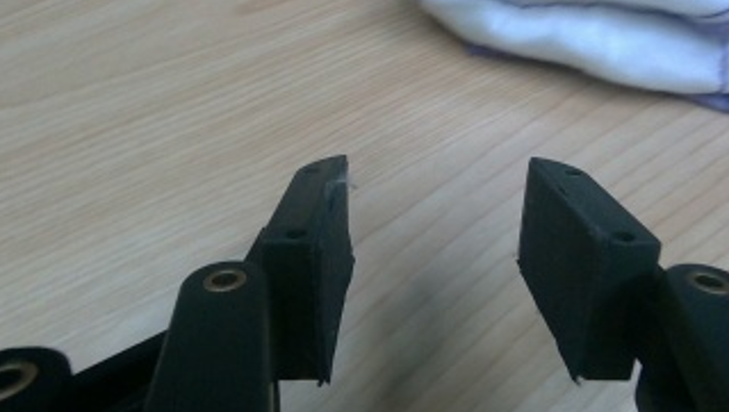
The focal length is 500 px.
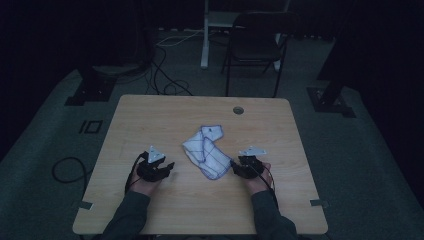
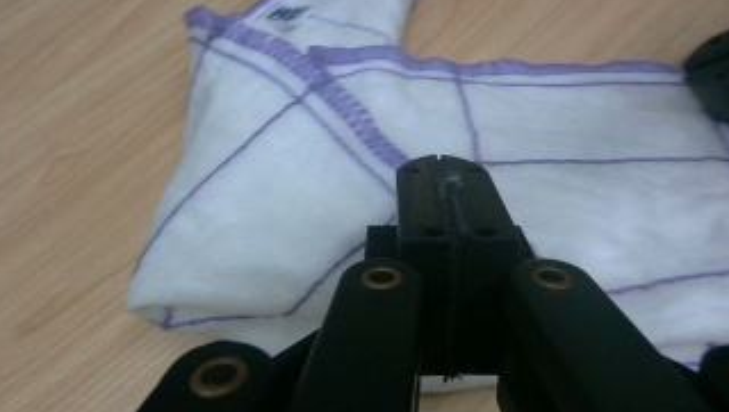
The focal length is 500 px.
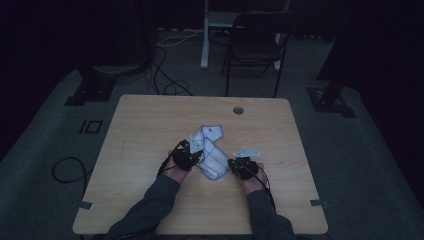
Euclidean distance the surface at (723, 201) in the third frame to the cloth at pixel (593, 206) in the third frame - 4.0 cm
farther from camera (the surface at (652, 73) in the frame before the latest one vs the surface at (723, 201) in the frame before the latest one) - the surface at (652, 73) in the frame before the latest one
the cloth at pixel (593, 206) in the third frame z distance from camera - 14.9 cm
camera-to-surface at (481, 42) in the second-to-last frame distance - 19.9 cm
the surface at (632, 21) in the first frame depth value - 14.8 cm
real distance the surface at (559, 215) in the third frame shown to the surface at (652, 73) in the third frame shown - 7.2 cm
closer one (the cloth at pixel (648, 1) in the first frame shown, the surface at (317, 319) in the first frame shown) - the surface at (317, 319) in the first frame shown
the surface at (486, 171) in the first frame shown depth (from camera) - 14.6 cm
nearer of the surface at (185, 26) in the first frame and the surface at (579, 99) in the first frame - the surface at (579, 99) in the first frame
